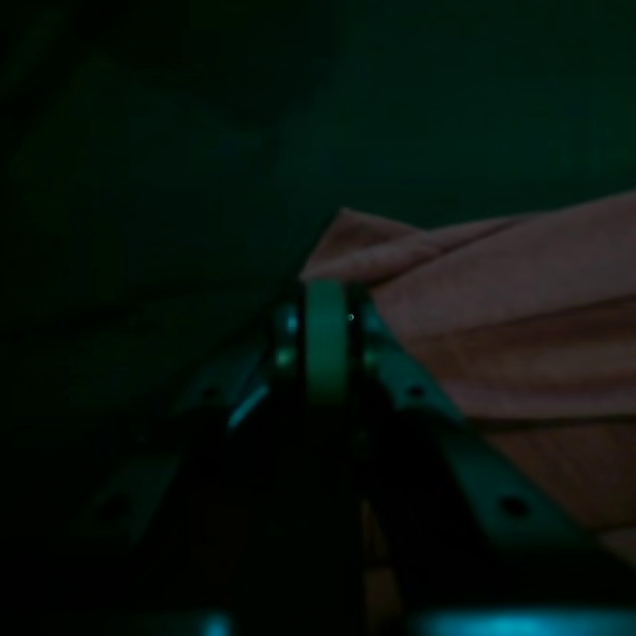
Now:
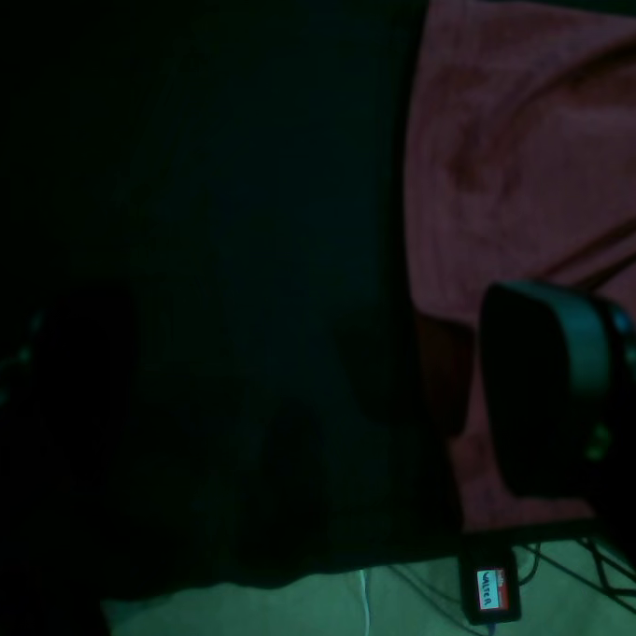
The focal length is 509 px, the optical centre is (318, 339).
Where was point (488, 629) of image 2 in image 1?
out of view
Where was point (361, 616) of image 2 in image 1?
out of view
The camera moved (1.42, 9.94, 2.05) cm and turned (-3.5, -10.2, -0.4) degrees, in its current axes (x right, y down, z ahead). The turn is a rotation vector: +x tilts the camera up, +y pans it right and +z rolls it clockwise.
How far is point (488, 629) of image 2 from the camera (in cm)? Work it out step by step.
In image 1: out of view, so can't triangulate
Depth by eye ≈ 103.4 cm
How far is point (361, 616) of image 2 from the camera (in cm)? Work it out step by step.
In image 1: out of view, so can't triangulate
Depth by eye ≈ 104.1 cm
